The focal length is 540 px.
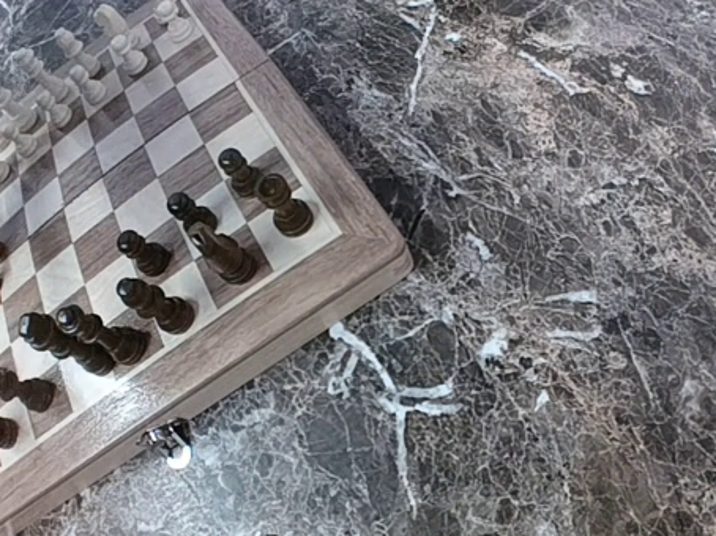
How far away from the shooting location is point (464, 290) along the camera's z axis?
23.6 centimetres

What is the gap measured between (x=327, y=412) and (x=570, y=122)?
0.185 m

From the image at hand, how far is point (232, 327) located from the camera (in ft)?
0.748

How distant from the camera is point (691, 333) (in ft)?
0.664

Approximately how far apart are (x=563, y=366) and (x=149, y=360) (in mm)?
182

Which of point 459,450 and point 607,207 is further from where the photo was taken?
point 607,207

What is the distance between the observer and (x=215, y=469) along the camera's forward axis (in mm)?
231

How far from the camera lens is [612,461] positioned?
0.192 meters

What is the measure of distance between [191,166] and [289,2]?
0.509ft

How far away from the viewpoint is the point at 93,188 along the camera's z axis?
0.283 metres

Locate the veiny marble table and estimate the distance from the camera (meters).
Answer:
[645,301], 0.213 meters

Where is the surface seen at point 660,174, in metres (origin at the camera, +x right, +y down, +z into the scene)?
(0.147, -0.047, 0.233)

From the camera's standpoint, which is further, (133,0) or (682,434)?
(133,0)

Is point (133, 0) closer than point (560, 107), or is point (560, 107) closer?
point (560, 107)

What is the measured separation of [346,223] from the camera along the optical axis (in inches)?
9.19

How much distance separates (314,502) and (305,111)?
0.607 feet

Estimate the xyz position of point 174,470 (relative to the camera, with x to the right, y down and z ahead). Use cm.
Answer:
(-8.8, 9.5, 23.5)

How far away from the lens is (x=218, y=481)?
0.228 meters
